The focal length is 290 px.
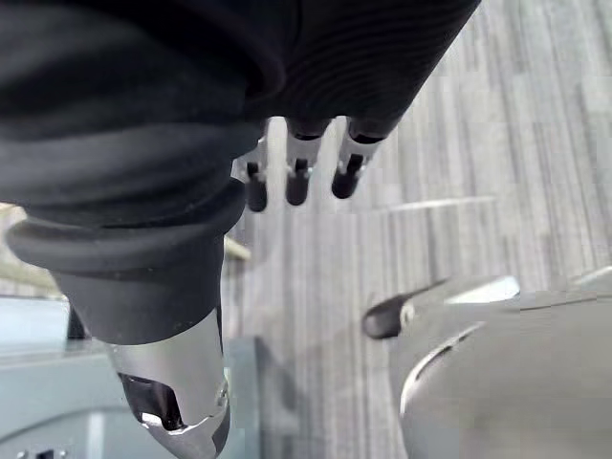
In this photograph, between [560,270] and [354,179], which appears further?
[560,270]

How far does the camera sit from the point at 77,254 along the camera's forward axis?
5.0 centimetres

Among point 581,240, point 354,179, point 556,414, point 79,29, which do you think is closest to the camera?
point 79,29

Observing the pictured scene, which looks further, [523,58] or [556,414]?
[523,58]

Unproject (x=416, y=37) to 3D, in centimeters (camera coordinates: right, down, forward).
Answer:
(2.6, -4.5, 6.4)

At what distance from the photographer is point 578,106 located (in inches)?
21.19

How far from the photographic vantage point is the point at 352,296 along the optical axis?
23.31 inches

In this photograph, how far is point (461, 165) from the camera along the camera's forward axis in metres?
0.581

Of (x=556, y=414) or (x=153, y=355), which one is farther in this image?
(x=556, y=414)

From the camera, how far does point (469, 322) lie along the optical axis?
174 mm

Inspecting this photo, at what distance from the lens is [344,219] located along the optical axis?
62.5 cm

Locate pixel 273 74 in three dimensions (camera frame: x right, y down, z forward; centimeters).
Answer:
(-0.5, -3.2, 5.7)

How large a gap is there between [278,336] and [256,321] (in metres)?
0.059

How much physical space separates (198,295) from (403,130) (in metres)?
0.663

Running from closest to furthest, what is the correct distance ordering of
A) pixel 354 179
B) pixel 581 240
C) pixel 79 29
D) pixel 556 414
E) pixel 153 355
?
pixel 79 29 → pixel 153 355 → pixel 556 414 → pixel 354 179 → pixel 581 240

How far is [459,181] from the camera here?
57.6 cm

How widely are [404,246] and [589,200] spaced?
1.064ft

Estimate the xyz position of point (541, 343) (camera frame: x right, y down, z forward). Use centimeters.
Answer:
(10.1, 4.3, 12.0)

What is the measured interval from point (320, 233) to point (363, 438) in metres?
0.403

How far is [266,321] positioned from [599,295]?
56.8cm

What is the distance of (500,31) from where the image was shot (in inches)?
23.73

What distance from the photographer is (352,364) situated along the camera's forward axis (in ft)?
1.870

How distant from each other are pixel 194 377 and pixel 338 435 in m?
0.600
